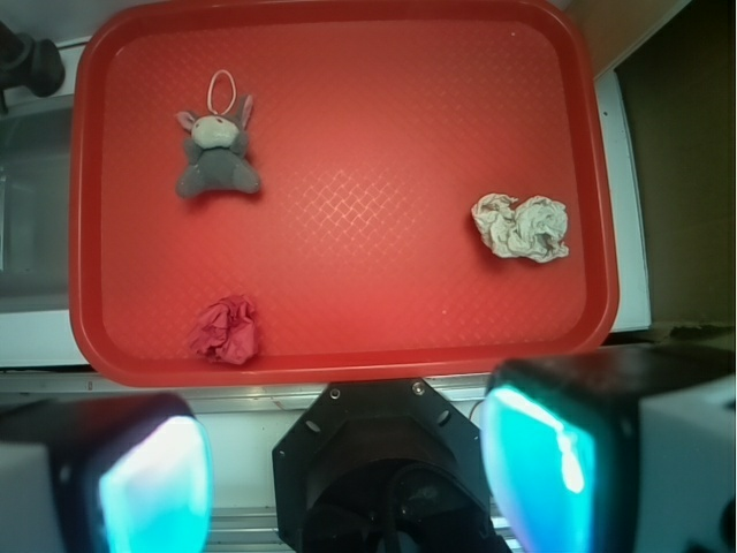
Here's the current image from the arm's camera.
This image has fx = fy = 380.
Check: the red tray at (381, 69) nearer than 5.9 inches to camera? No
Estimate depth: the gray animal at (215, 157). 10.3 inches
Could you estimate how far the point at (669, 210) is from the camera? 10.9 inches
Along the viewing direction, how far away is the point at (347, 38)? 11.8 inches
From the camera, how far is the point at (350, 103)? 11.7 inches
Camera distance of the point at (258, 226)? 11.5 inches
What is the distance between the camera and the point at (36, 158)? 11.8 inches
